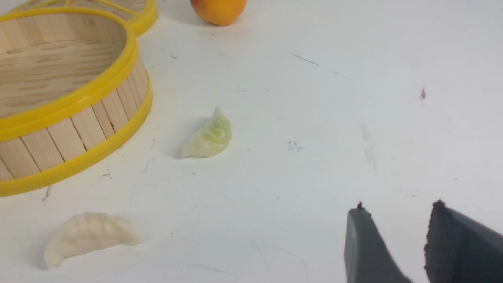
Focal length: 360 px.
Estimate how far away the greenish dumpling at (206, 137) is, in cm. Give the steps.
Actual size ≈ 2.8 cm
Edges: (198, 130), (222, 151)
Apparent size = √((222 - 198)² + (151 - 130)²) = 32 px
Depth = focal length · actual size / apparent size = 360 · 2.8 / 32 = 31.5 cm
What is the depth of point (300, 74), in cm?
40.3
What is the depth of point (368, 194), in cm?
27.3
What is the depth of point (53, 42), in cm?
41.9
